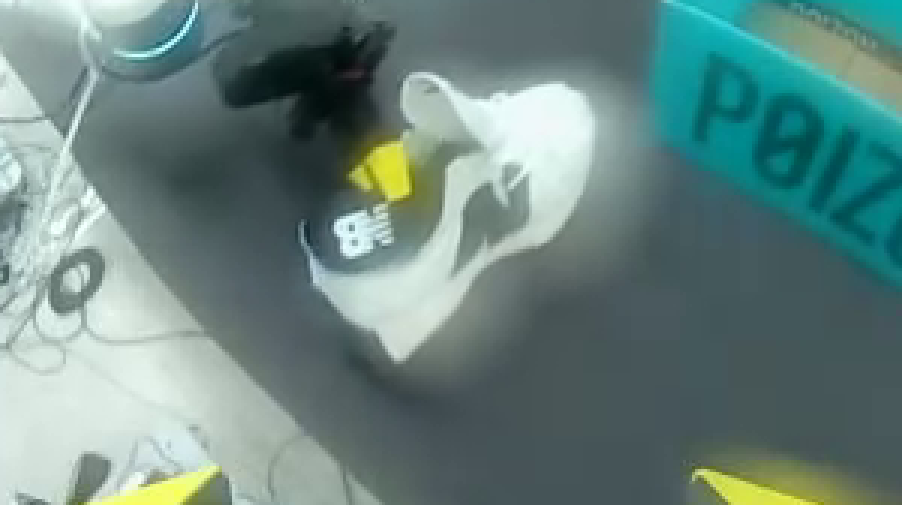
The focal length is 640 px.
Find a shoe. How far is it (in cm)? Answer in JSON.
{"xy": [482, 175], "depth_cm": 45.1}
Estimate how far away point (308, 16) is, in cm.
42.5
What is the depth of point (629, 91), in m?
0.606
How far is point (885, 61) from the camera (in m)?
0.580
